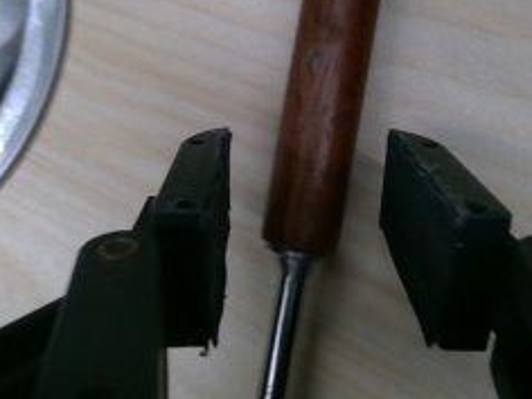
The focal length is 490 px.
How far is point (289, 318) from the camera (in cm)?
8.9
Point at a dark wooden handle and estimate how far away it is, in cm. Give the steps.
Position in the image: (339, 30)
Opposite edges: (295, 47), (368, 60)
Span in the image = √((368 - 295)² + (60 - 47)²) = 74 px
Physical span ≈ 1.6 cm
Distance = focal length × physical span / span in the image = 490 × 1.6 / 74 = 10.6 cm
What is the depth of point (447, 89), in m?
0.120
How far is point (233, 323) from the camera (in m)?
0.121
